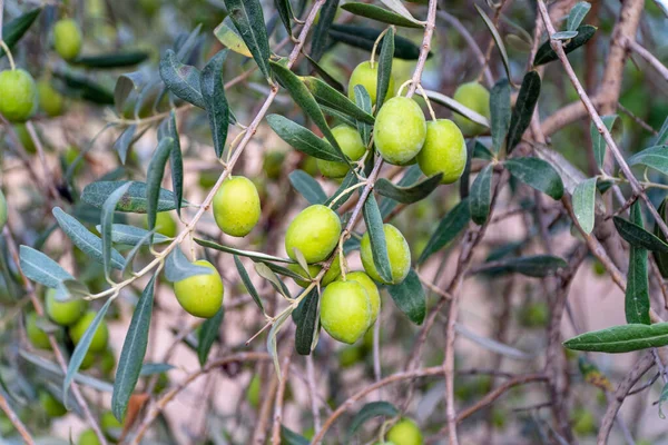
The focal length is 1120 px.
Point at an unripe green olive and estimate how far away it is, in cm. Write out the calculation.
Pixel: (400, 130)
Opposite edges: (396, 164), (403, 97)
Apparent size = √((403 − 396)² + (164 − 97)²) = 67 px
True size ≈ 2.2 cm
Distance from the camera = focal length × true size ÷ apparent size = 1120 × 2.2 ÷ 67 = 36.8 cm
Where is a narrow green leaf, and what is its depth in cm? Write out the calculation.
Pixel: (133, 353)
Opposite edges: (116, 418), (154, 275)
Apparent size = √((154 − 116)² + (418 − 275)²) = 148 px
True size ≈ 5.3 cm
Distance from the camera = focal length × true size ÷ apparent size = 1120 × 5.3 ÷ 148 = 40.1 cm
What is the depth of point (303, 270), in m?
0.394
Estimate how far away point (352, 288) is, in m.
0.379
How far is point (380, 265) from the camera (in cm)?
37.3
